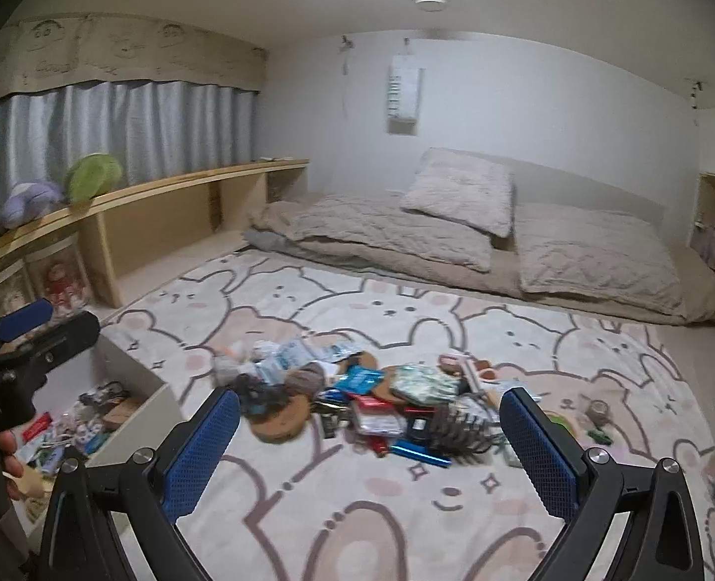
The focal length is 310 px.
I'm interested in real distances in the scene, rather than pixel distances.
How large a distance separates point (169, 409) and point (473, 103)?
135.3cm

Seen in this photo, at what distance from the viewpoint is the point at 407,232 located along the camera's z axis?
957 millimetres

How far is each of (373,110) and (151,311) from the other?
114.8cm

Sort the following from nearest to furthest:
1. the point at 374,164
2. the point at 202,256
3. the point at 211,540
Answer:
the point at 211,540, the point at 202,256, the point at 374,164

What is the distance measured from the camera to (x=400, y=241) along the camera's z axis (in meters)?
0.944

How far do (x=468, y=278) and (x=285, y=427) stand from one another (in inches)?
26.85

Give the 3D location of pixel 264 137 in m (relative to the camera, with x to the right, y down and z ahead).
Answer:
(-0.481, -0.785, 1.393)

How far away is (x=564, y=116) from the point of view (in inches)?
35.43

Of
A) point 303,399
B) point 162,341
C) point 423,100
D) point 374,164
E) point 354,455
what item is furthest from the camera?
point 374,164

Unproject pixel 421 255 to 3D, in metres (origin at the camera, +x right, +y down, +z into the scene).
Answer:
(0.196, -0.108, 0.922)

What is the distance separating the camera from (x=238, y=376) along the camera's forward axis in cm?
43.9

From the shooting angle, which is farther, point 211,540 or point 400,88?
point 400,88

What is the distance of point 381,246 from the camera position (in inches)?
37.24

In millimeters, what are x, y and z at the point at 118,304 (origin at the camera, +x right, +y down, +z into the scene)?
(-607, 28, 606)

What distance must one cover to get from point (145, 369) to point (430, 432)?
38.9 cm

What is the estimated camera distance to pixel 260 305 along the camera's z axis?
746 millimetres

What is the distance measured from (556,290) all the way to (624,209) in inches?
26.92

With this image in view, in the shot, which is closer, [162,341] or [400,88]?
[162,341]

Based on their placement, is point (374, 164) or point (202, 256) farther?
point (374, 164)

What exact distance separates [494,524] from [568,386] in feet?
1.147

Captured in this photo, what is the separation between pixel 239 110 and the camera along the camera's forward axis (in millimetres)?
1219

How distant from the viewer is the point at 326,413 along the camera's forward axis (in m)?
0.447

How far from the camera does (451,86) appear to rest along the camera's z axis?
1022 mm
